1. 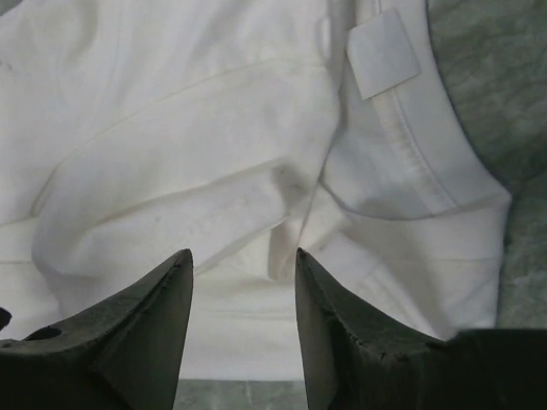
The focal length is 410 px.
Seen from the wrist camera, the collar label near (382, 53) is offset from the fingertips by 2.4 inches to the right.
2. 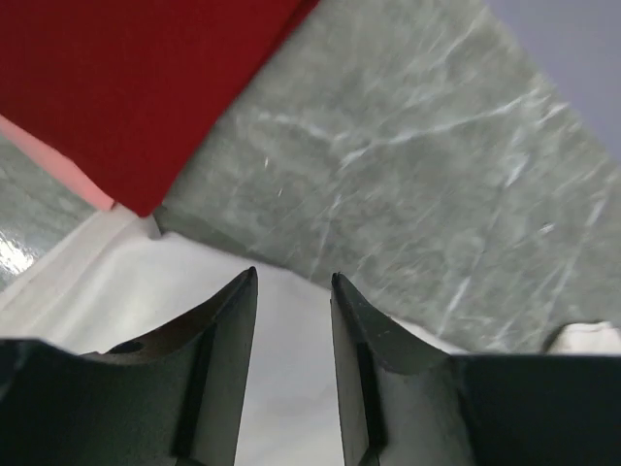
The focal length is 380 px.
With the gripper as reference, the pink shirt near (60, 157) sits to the left.
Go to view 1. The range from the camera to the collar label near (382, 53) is 7.2 inches.
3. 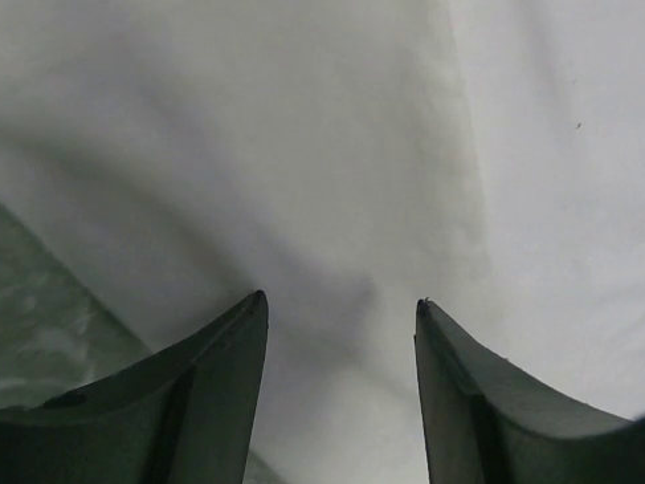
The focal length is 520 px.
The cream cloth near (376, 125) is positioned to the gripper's right.
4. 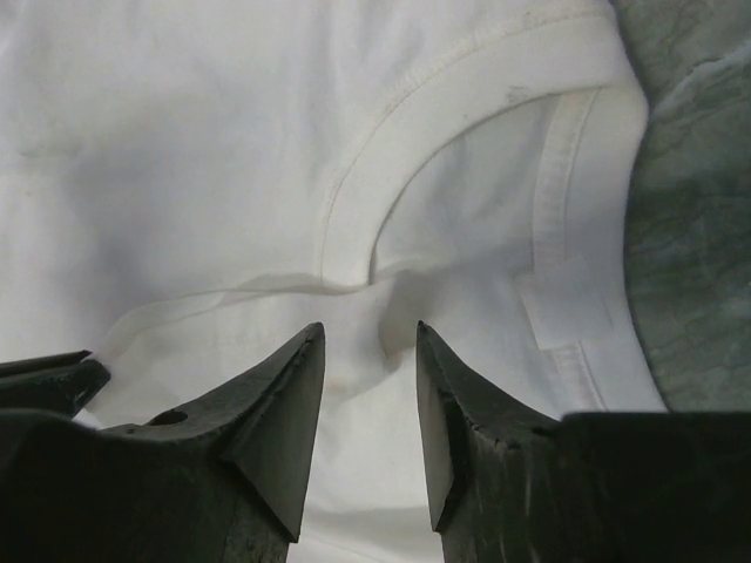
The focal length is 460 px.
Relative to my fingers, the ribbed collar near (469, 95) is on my right.
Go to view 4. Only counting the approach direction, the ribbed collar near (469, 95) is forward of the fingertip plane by 2.6 inches.
